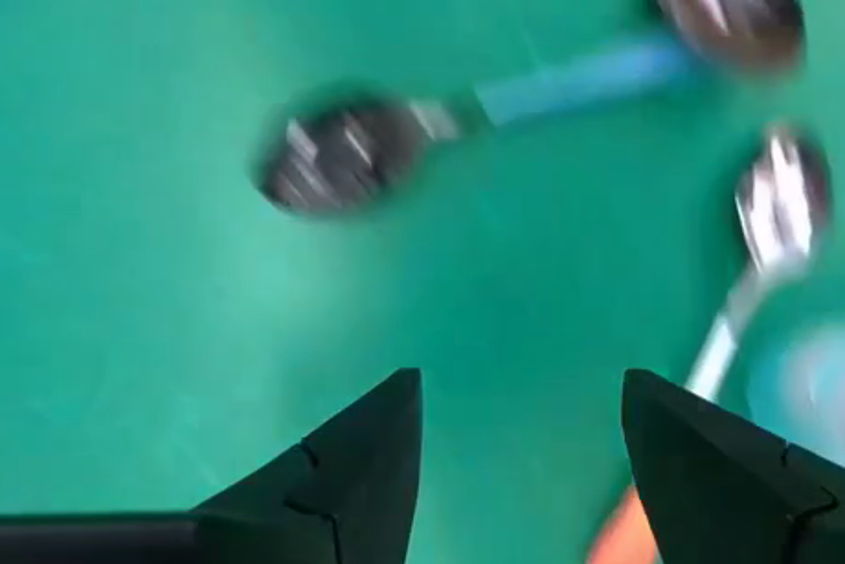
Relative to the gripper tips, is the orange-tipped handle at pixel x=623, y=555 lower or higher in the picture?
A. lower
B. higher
A.
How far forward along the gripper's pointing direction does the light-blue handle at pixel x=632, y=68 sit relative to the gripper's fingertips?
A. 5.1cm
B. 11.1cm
B.
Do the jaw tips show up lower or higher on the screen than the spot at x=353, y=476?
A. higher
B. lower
A.
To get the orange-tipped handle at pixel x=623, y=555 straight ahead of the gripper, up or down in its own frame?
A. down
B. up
A.
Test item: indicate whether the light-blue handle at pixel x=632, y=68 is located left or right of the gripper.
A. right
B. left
A.
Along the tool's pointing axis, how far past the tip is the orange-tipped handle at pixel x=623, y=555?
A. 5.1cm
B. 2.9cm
A.
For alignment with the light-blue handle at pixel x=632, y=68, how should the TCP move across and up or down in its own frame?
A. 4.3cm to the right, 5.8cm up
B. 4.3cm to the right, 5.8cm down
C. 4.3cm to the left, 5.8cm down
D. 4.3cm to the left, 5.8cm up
A.
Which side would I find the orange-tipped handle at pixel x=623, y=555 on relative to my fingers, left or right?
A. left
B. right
B.
